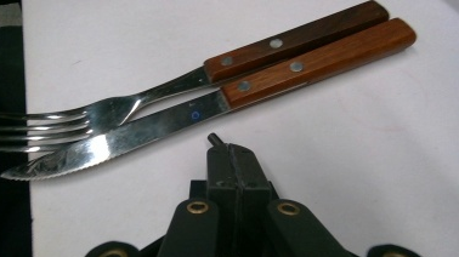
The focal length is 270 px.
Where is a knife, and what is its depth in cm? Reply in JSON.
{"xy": [387, 38], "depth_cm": 12.4}
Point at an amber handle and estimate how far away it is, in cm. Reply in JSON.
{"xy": [316, 33], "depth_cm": 13.1}
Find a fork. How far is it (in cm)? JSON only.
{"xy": [73, 124], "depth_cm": 12.8}
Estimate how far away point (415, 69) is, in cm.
12.7
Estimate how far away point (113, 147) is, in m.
0.119
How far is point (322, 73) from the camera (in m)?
0.123
